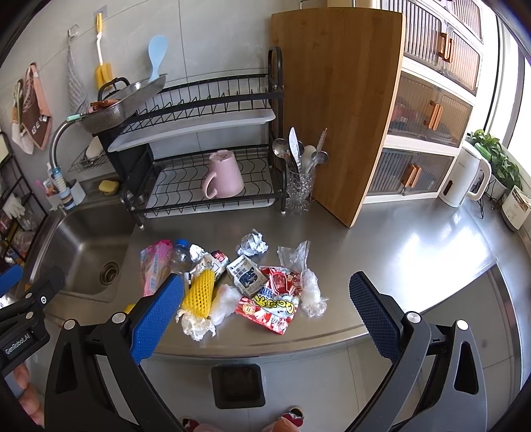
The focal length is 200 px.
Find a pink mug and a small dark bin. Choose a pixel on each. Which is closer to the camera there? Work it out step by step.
Pink mug: at (224, 174), depth ≈ 47.9 cm
Small dark bin: at (236, 384), depth ≈ 71.1 cm
Compare the depths: 47.9 < 71.1
Answer: pink mug
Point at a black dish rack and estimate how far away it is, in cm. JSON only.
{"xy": [170, 182], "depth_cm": 58.4}
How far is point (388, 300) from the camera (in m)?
0.08
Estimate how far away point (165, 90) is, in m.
0.45
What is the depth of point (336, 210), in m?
0.51
